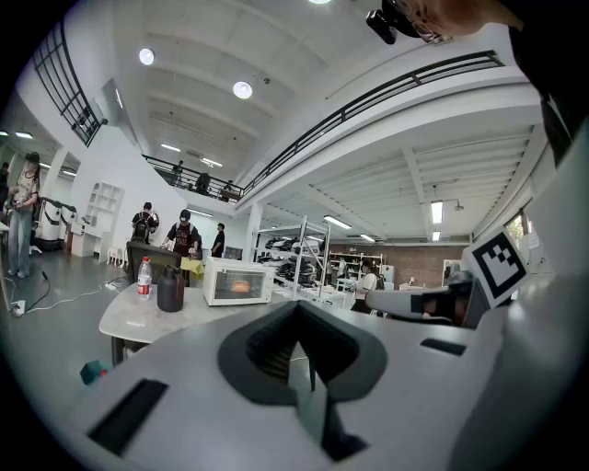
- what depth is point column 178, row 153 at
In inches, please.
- Close to 160.0 in.
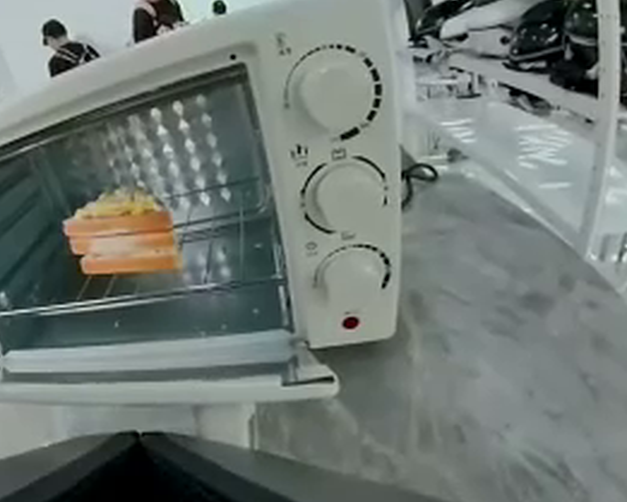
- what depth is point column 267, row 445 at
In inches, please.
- Close to 10.0 in.
